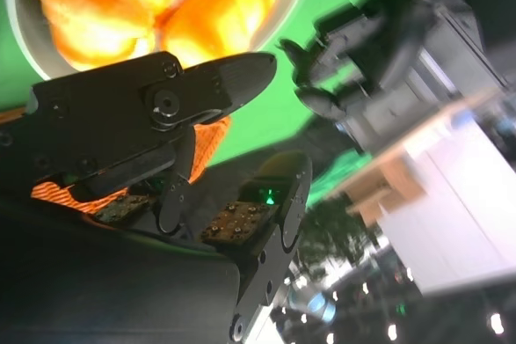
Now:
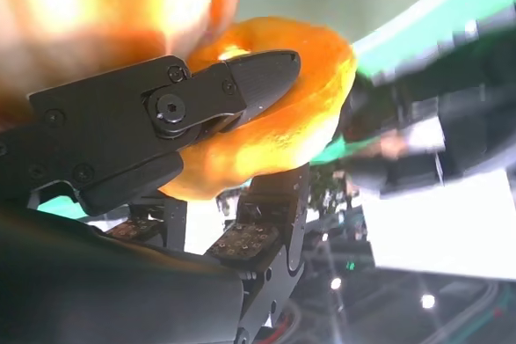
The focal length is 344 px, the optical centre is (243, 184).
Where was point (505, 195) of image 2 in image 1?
[515, 182]
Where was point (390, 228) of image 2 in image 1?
[421, 249]
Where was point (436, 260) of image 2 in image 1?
[479, 268]
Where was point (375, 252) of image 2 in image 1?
[416, 279]
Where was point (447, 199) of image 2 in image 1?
[463, 203]
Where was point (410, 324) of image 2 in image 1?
out of view
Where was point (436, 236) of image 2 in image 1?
[468, 242]
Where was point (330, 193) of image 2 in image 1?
[353, 238]
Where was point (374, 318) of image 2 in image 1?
out of view
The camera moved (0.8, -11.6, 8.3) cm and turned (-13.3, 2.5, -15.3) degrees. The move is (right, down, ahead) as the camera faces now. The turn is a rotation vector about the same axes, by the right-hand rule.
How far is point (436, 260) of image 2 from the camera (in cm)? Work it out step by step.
Match in image 1: (479, 268)
Lens distortion: small
Corrected for the turn = (479, 268) rotated by (13.3, -2.5, 15.3) degrees = (430, 239)
Shift in y = 239 - 260 = -21 px
Pixels from centre = 239 - 184 = 55 px
Depth = (focal length * move down - pixels from centre * move ahead) / shift = (344 * (-11.6) - 55 * 8.3) / (-21) = (-3990.4 - 456.5) / (-21) = -4446.9 / (-21) = 211.8 cm
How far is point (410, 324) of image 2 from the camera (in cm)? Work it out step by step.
Match in image 1: out of view, so can't triangulate
Depth by eye ~ 365.0 cm
